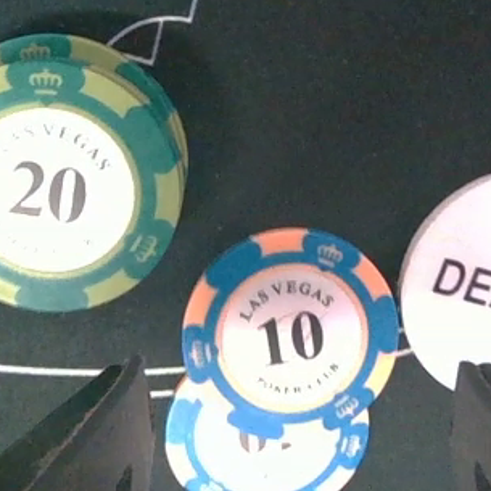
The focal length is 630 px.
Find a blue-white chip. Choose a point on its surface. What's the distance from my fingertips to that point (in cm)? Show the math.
Where the fingertips would meet: at (303, 396), depth ≈ 9.6 cm
Blue-white chip: at (261, 467), depth ≈ 12.3 cm
Forward = object depth - fingertip depth = 12.3 - 9.6 = 2.7 cm
Right of the fingertips ≈ -0.7 cm
Down from the fingertips ≈ 2.4 cm
Straight-line distance = sqrt(forward^2 + right^2 + down^2) = sqrt(2.7^2 + (-0.7)^2 + 2.4^2) = 3.7 cm
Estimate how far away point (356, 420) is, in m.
0.123
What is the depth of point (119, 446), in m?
0.079
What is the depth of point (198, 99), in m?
0.108
